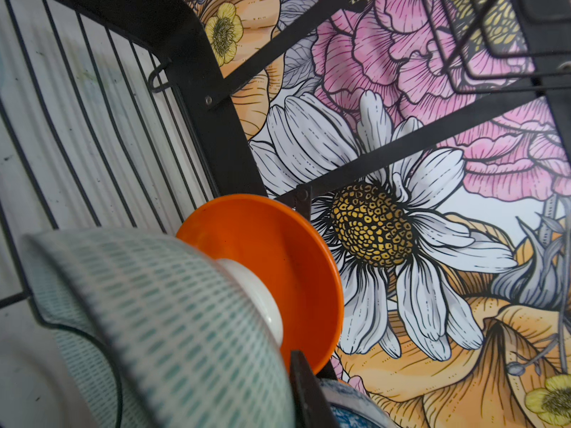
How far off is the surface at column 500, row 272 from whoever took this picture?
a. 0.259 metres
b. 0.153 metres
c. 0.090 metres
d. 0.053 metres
a
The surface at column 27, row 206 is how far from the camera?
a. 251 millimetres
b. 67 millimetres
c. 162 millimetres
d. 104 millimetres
d
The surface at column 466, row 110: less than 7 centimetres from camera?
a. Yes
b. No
b
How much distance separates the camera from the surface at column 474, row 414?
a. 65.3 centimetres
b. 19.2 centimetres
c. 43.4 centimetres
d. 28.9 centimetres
d
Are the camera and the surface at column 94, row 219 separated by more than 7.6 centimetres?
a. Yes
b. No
a
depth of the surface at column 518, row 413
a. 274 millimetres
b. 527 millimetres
a
